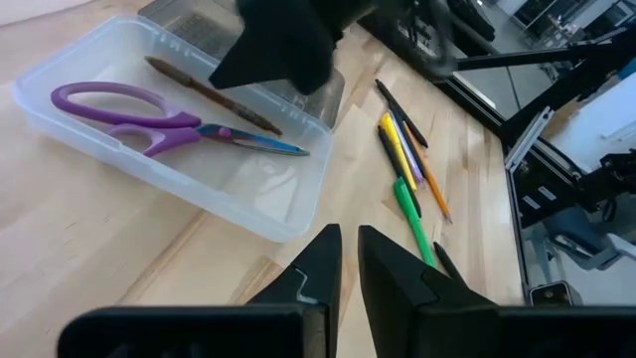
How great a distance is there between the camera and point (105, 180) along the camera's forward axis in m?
0.227

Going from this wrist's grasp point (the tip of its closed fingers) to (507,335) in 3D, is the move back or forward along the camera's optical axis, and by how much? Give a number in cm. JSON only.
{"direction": "back", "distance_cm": 7.4}

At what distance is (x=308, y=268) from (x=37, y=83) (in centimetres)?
27.6

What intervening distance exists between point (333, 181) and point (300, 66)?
0.607 feet

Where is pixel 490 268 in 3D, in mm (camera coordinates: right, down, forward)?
(217, 109, 408)

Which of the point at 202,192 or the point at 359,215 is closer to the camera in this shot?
the point at 202,192

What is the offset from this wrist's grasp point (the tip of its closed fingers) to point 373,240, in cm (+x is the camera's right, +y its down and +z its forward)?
(0.5, -0.3, -1.8)

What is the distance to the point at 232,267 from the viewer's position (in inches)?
9.40

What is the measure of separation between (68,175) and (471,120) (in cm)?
70.3

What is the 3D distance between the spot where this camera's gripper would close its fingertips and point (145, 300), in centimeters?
16.0

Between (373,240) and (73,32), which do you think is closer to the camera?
(373,240)

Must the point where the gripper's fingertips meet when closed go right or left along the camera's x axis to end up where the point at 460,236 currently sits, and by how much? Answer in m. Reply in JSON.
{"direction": "right", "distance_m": 0.171}

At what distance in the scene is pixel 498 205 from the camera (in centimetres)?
52.8

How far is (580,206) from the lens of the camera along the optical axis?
0.738 meters

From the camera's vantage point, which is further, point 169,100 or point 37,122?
point 169,100

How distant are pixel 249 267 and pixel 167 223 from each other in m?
0.068

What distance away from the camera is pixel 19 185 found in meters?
0.200

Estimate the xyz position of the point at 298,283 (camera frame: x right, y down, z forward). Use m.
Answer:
(-0.005, 0.021, 0.066)

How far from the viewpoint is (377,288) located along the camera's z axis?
8.1 centimetres

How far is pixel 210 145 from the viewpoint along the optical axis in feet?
0.943

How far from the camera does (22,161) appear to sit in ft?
0.680

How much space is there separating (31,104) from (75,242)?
10.3 centimetres

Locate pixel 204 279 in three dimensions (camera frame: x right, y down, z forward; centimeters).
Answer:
(-8.1, 6.7, 22.4)

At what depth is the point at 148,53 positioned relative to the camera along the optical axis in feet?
1.005

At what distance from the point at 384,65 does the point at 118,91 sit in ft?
1.559

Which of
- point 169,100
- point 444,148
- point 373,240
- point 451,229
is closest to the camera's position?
point 373,240

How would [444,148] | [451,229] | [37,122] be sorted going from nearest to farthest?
[37,122], [451,229], [444,148]
